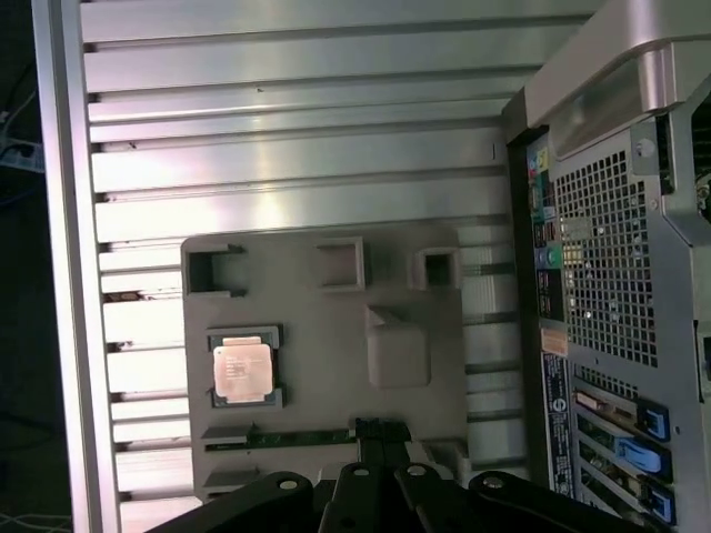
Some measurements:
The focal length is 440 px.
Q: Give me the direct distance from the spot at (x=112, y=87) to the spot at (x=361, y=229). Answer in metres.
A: About 0.226 meters
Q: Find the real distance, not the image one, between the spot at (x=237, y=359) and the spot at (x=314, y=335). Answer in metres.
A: About 0.061 meters
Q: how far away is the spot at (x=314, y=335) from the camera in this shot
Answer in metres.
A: About 0.344 meters
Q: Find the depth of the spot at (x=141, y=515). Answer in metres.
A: About 0.347 meters
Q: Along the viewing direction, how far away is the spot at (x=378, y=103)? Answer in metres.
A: About 0.351 meters
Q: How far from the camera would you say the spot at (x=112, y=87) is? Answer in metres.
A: About 0.343 meters
